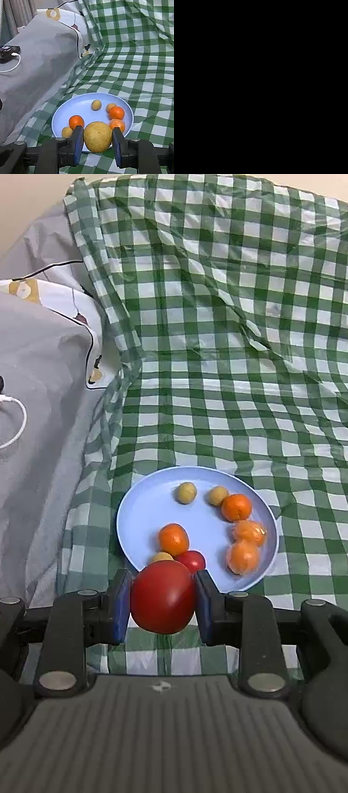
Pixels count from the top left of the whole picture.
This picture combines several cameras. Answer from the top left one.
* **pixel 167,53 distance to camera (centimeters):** 65.0
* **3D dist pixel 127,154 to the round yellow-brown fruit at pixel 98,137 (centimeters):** 3.9
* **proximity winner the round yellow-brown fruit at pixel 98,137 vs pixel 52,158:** pixel 52,158
